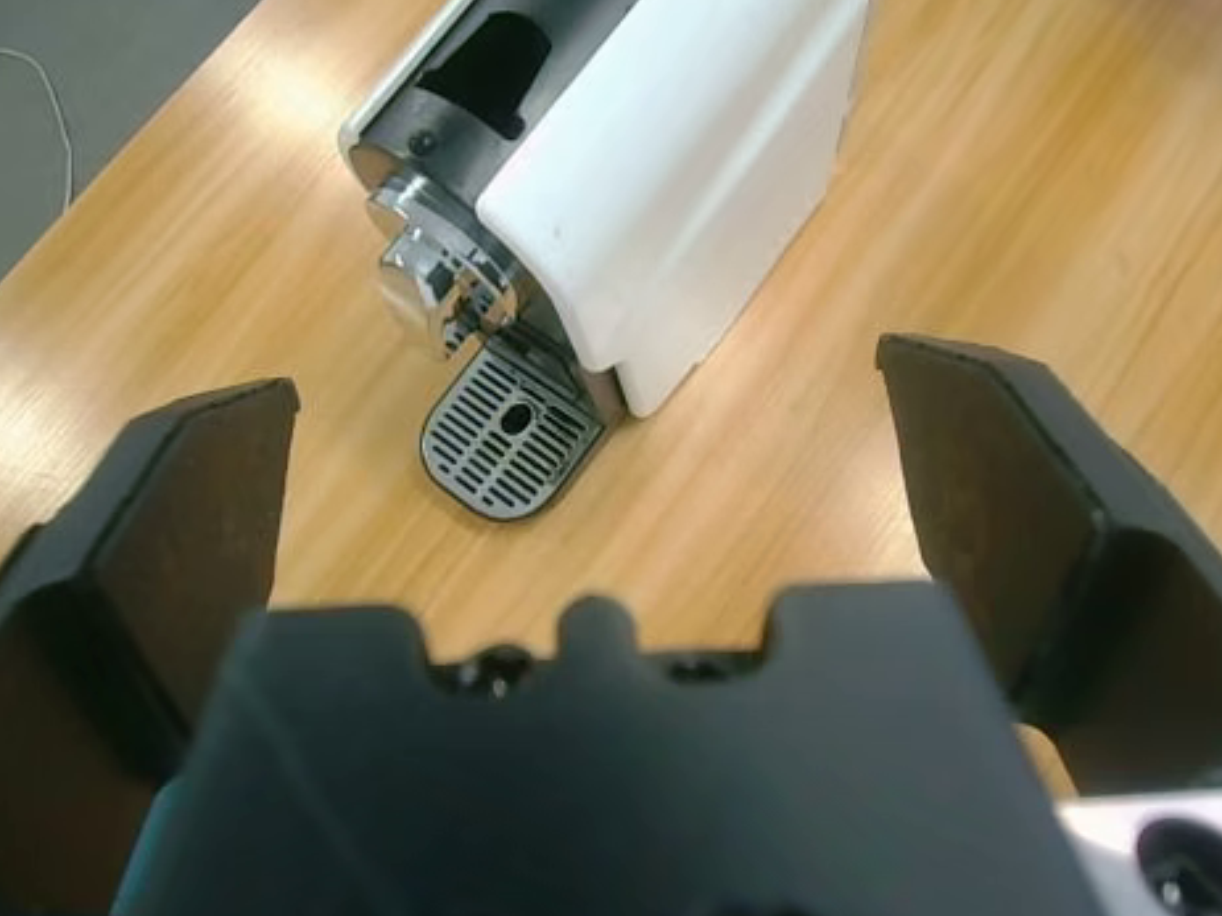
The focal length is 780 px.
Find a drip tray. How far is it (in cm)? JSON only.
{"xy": [505, 439], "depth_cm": 41.1}
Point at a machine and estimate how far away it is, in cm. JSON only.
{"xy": [592, 154], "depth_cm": 23.9}
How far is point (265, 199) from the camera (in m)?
0.510
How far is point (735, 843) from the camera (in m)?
0.044
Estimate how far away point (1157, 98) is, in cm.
43.7
